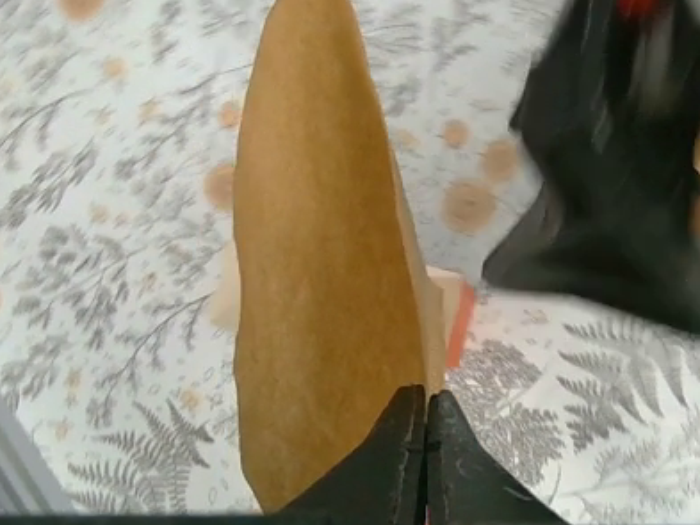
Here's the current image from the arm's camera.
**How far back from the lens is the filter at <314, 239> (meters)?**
0.145

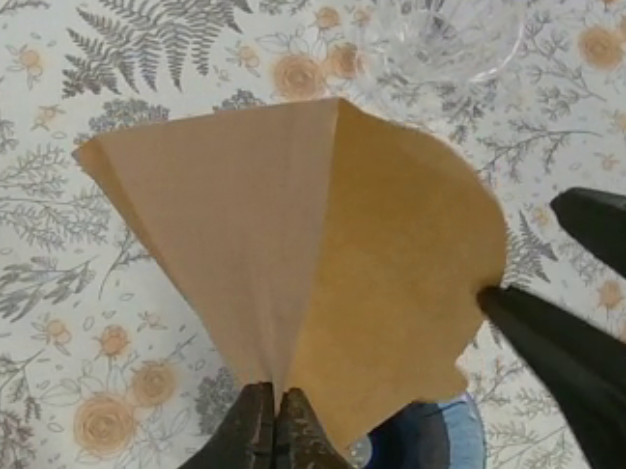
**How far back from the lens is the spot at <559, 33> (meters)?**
0.645

